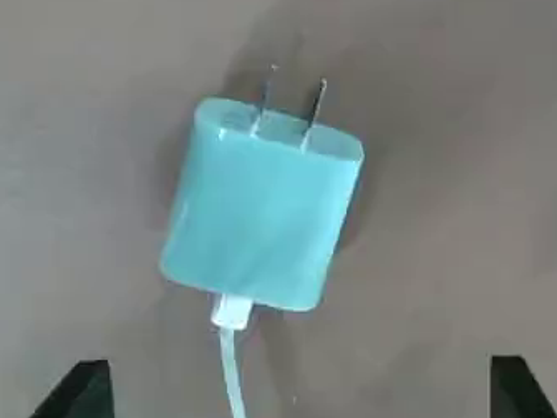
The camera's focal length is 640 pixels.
The picture puts the spot at [322, 257] at a depth of 15.9 centimetres.
From the lens, the spot at [508, 170] is about 17.6 centimetres away.
The spot at [508, 170] and the spot at [176, 105] sit about 9.4 centimetres from each other.
Out of the spot at [141, 43] and the spot at [284, 335], the one further from the camera is the spot at [284, 335].
The distance from the camera to the spot at [345, 302] comes out to 19.5 centimetres.
